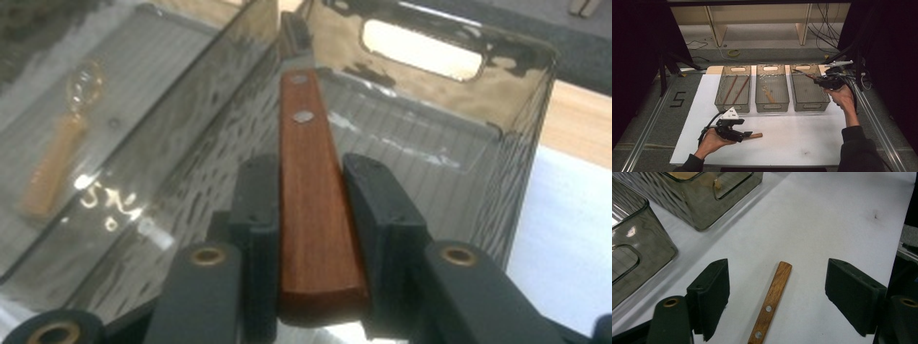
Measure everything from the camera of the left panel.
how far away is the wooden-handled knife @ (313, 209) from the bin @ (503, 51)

about 22.6 cm

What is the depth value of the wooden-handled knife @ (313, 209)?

about 9.1 cm

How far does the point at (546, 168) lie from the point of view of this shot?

about 30.1 cm

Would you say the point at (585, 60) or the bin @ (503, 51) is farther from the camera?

the point at (585, 60)

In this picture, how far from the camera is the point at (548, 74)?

about 24.8 cm

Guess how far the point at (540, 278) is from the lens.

about 26.1 cm

